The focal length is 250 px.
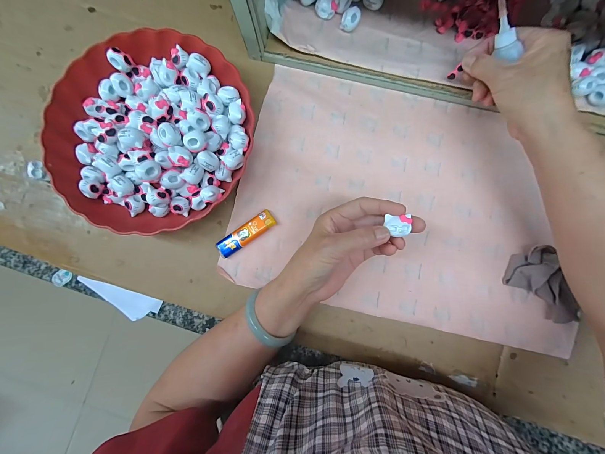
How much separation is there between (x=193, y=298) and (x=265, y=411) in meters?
0.174

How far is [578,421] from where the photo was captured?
0.969 ft

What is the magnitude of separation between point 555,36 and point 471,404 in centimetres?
33.7

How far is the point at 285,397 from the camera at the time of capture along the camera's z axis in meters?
0.214

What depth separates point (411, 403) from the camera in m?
0.204

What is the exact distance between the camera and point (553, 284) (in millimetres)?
286

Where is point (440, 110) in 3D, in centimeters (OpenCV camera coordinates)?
(18.2, -15.3, 33.4)

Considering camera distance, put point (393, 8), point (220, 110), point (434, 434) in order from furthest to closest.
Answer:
point (393, 8)
point (220, 110)
point (434, 434)

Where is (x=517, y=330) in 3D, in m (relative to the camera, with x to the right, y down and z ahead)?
(0.260, 0.126, 0.308)

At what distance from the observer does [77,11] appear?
14.28 inches

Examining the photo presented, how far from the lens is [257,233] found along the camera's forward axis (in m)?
0.319

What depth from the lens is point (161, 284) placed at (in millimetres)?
330

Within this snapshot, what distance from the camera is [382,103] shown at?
0.337 meters

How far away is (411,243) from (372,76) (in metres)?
0.222

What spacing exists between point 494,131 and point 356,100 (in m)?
0.182

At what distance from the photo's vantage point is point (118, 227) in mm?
294

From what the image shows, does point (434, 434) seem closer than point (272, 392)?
Yes

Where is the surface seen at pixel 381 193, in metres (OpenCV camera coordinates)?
(0.102, -0.043, 0.327)

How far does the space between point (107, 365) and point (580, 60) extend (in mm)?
1666

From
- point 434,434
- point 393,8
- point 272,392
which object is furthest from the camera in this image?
point 393,8

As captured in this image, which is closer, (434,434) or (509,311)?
(434,434)

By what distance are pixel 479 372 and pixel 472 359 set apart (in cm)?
1.8

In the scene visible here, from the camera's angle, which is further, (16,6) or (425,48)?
(16,6)
